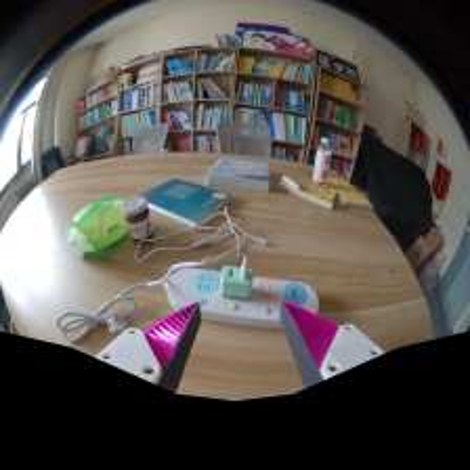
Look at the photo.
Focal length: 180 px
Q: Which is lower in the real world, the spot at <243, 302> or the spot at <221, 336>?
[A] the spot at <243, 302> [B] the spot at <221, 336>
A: [B] the spot at <221, 336>
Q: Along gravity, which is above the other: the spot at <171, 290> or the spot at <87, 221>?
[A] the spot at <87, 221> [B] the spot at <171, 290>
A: [A] the spot at <87, 221>
